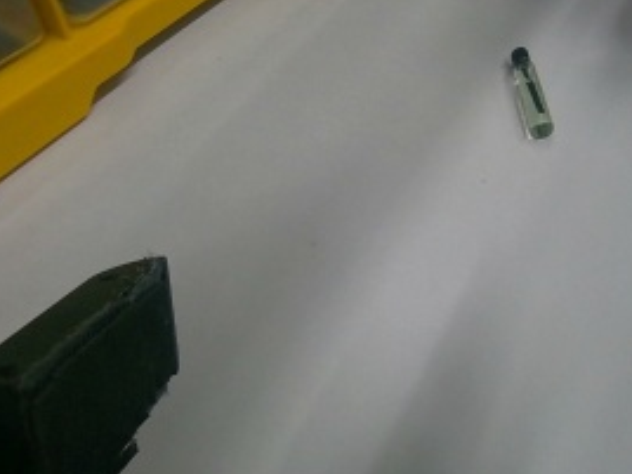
**Question:** I'm wondering how far the spot at (324,317) is from the vial at (534,93).
1) 3.7 inches 2) 5.5 inches
**Answer:** 2

**Question:** How far from the camera would you say the spot at (411,185) is?
1) 7.8 inches 2) 13.8 inches 3) 4.4 inches 4) 2.5 inches
**Answer:** 1

**Question:** Tell me how far into the scene the vial at (534,93) sits, measured from the camera.
1) 4.4 inches 2) 8.6 inches
**Answer:** 2

**Question:** Can you tell how far the spot at (192,104) is from the camera?
1) 5.5 inches 2) 8.6 inches
**Answer:** 2

